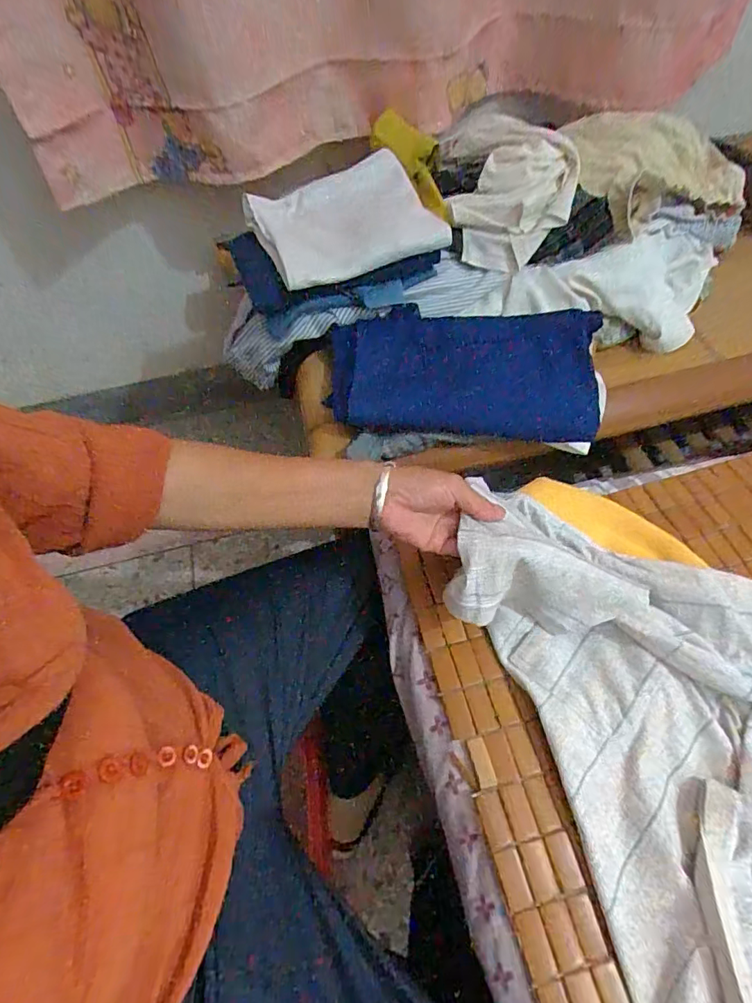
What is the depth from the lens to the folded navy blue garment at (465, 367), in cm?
63.8
